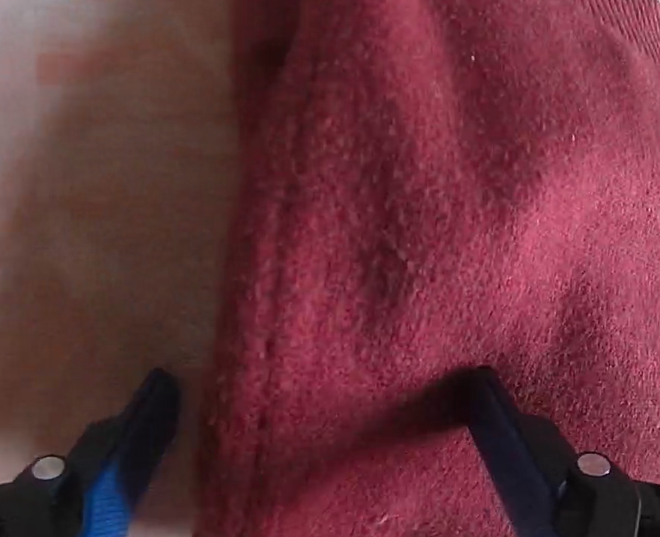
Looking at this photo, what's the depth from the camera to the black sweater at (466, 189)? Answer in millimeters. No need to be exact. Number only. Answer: Not found
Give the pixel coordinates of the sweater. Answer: (472, 191)
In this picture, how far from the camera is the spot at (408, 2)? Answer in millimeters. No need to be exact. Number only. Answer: 116
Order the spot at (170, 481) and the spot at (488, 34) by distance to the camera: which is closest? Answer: spot at (170, 481)
